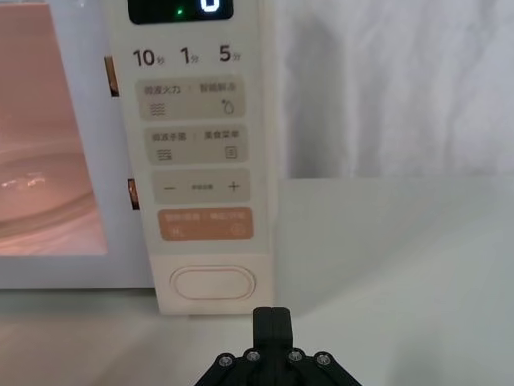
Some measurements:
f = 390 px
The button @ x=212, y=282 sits 27 centimetres from the camera.
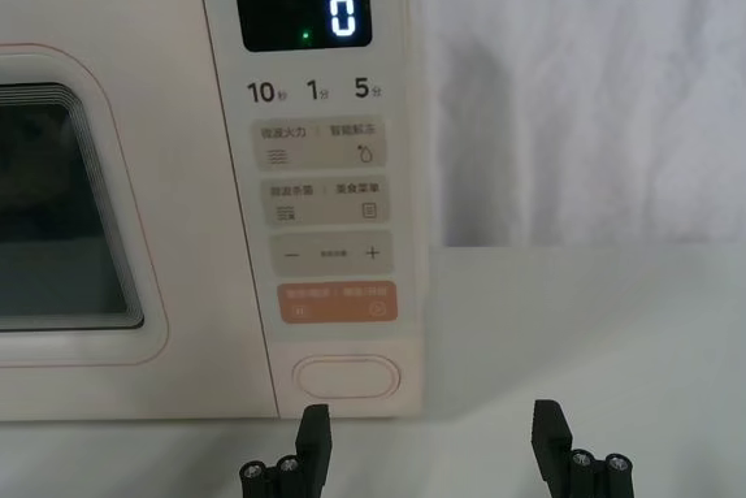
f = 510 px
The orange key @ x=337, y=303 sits 25 centimetres from the camera.
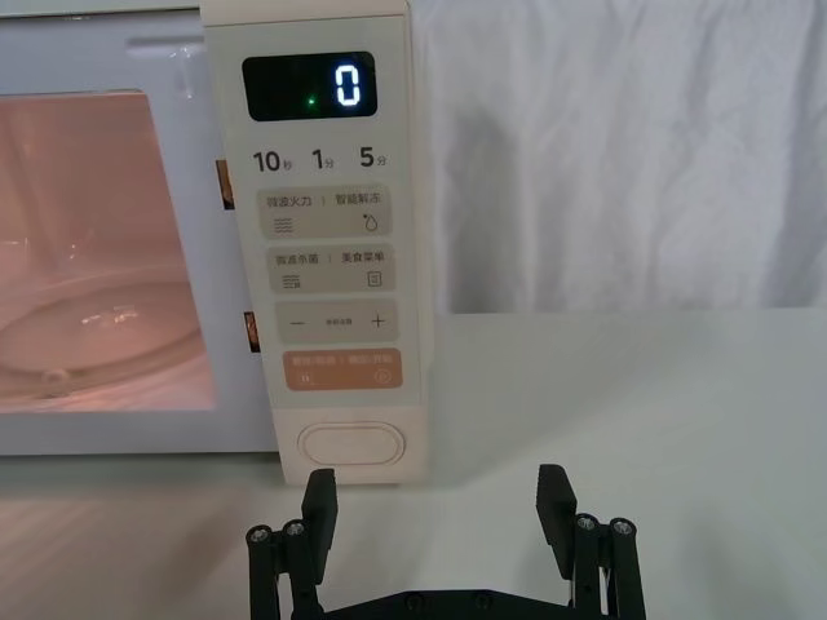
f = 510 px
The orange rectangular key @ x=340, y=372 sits 25 centimetres from the camera.
